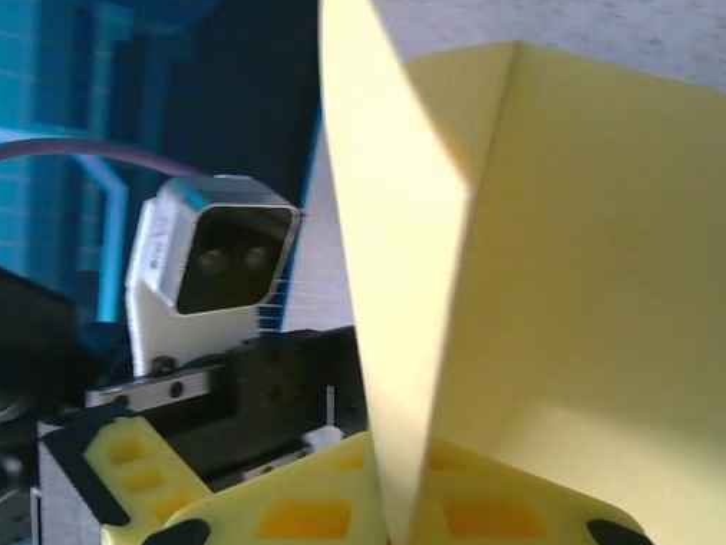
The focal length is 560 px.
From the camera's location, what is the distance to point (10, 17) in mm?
554

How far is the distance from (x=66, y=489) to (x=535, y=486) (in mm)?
118

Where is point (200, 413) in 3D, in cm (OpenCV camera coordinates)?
(-6.0, 5.2, 21.2)

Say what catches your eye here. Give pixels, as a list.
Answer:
- yellow paper [616,276]

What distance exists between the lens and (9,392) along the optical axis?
216mm

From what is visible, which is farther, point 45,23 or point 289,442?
point 45,23

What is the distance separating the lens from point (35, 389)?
8.76 inches

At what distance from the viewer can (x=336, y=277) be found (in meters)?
0.560

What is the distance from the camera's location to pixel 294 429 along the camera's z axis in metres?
0.235

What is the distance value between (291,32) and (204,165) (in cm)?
18.4

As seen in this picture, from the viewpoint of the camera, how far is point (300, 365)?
0.233m

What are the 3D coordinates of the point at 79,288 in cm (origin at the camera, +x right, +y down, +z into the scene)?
(-33.2, 1.9, 67.3)

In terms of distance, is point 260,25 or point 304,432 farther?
point 260,25

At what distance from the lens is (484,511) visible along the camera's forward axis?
0.069m

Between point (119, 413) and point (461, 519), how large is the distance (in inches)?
4.91

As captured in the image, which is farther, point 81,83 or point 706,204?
point 81,83

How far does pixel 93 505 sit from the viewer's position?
0.132 metres

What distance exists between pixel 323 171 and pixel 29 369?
1.447ft
